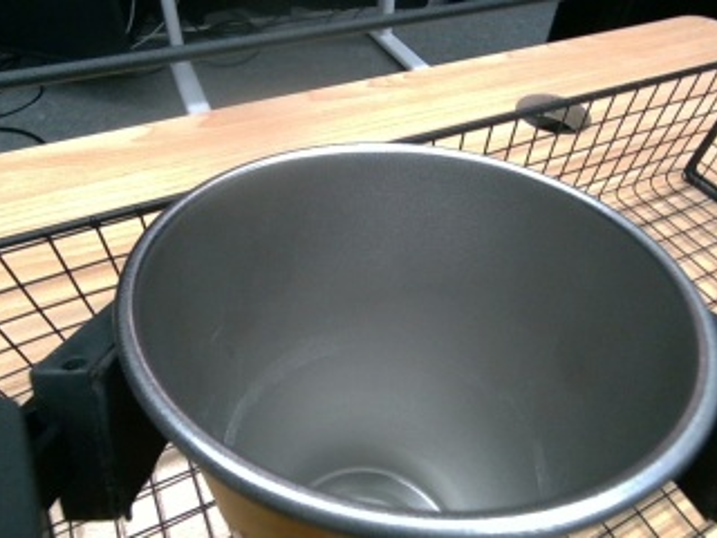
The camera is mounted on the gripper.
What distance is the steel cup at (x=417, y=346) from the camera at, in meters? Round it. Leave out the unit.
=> 0.12
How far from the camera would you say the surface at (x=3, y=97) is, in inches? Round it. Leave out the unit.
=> 57
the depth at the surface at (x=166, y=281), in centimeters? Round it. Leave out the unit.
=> 7
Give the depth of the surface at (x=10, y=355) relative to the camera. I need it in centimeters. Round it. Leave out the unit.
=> 19
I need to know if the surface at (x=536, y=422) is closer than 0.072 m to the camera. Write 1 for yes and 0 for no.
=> 0
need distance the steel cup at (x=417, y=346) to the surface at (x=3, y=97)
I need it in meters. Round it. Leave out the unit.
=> 1.81
